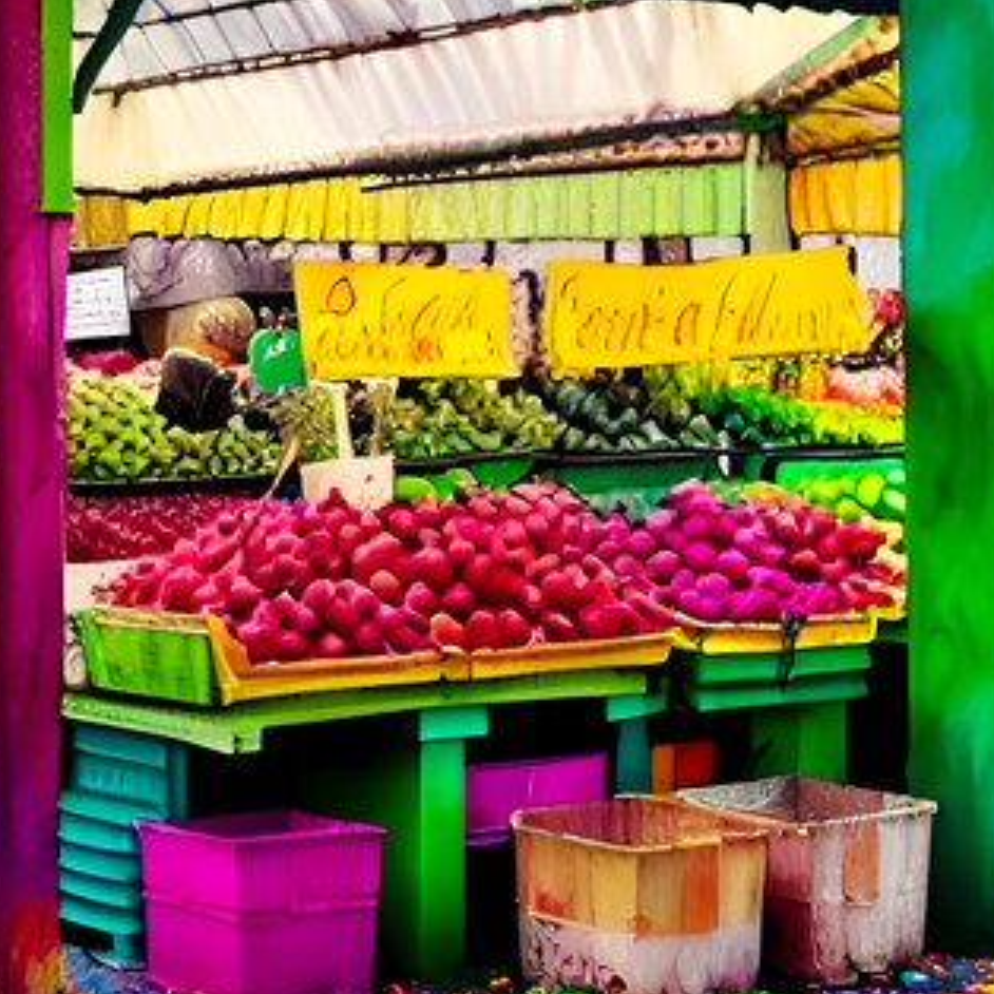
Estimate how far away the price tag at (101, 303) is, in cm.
1018.8
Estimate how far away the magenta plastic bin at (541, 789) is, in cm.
714.8
